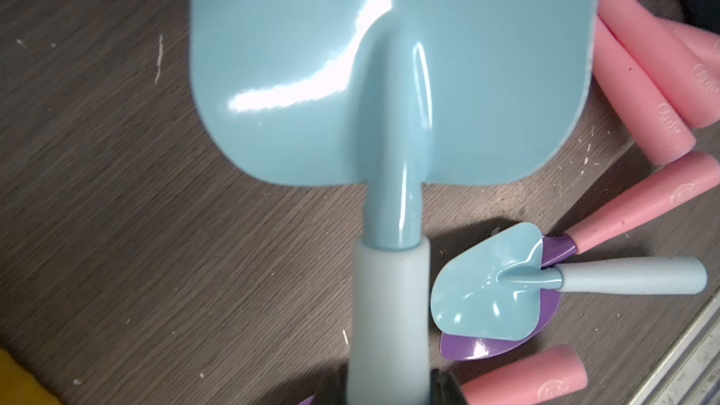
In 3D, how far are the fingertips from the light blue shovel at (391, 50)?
8.5 cm
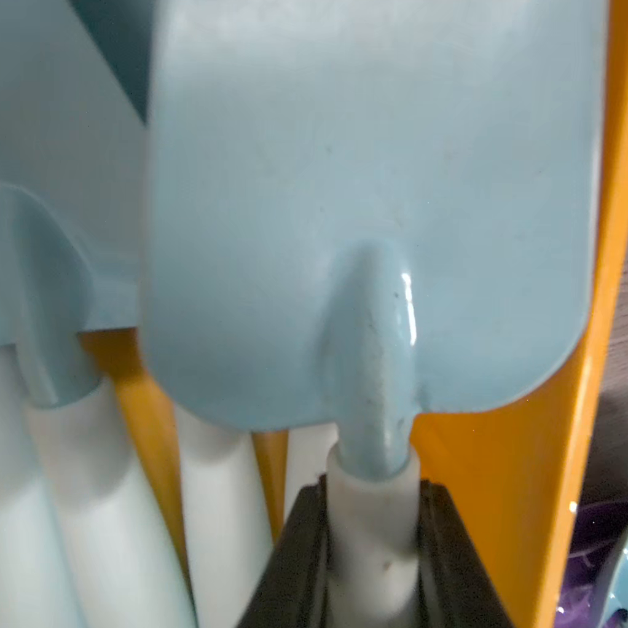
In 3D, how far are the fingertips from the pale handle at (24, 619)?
8.1 cm
